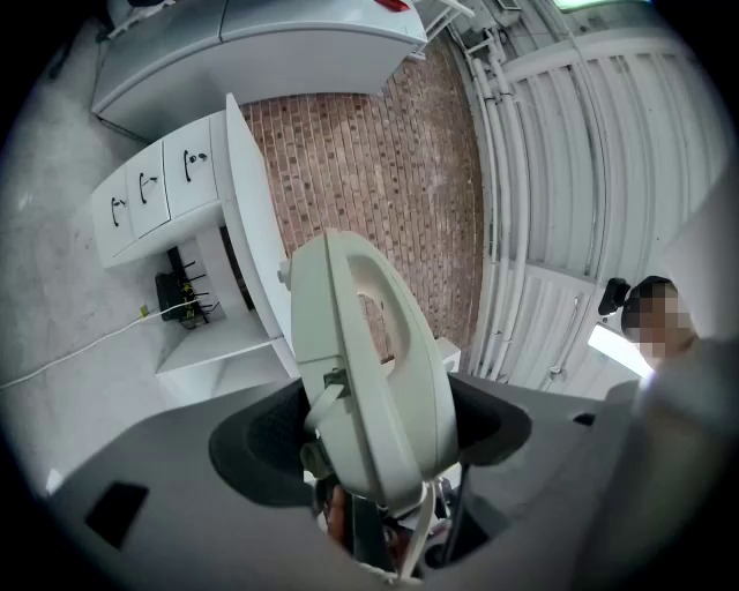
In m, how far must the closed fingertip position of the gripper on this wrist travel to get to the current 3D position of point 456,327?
1.972

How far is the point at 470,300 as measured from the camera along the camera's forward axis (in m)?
1.761

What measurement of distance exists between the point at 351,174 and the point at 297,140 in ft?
1.291

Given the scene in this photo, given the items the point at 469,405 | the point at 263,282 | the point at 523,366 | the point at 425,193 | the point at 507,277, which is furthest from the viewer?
the point at 523,366

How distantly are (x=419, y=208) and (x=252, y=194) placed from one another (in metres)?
1.088

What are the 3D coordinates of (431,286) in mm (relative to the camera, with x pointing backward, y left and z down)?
(-1481, -519, -43)

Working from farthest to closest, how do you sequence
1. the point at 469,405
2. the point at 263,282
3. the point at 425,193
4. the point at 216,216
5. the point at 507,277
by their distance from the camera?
the point at 507,277 → the point at 425,193 → the point at 216,216 → the point at 263,282 → the point at 469,405

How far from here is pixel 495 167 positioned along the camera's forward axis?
1115 mm

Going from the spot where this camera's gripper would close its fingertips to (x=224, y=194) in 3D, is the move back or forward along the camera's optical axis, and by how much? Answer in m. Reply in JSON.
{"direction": "forward", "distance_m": 0.276}

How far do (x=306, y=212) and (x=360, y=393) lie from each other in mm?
1099

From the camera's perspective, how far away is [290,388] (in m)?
0.071

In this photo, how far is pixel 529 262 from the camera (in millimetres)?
1277

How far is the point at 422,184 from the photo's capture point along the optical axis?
1.142m

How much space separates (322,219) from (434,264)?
95.4 centimetres

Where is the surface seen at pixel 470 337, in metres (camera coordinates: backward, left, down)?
(-2.006, -1.252, 0.586)

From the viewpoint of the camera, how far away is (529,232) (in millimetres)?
1200

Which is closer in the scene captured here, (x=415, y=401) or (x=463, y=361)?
(x=415, y=401)

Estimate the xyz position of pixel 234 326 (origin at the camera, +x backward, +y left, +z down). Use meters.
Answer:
(-0.740, 0.693, 0.174)

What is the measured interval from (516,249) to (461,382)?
1.872 m

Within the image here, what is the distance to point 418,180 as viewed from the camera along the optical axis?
112.6cm

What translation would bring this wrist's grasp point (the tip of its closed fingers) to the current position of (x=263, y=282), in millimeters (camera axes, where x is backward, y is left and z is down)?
(-350, 324, -81)

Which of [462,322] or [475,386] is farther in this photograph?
[462,322]

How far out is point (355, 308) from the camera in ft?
0.262

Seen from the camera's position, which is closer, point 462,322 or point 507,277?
point 507,277

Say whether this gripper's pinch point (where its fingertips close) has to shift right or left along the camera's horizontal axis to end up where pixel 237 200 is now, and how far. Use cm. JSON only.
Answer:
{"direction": "left", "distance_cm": 37.1}

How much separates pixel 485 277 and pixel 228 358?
7.921ft

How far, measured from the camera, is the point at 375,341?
146.0 cm
